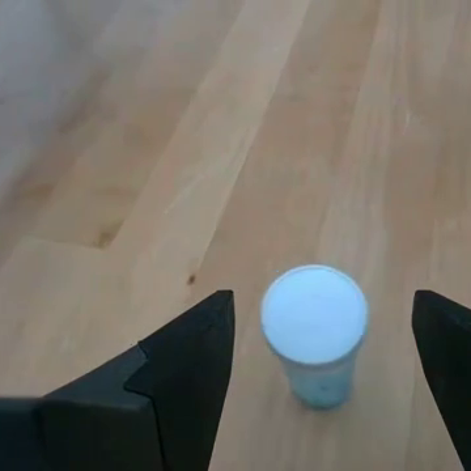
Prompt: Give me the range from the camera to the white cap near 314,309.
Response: ~10.3 cm

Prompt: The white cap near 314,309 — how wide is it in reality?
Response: ~2.6 cm

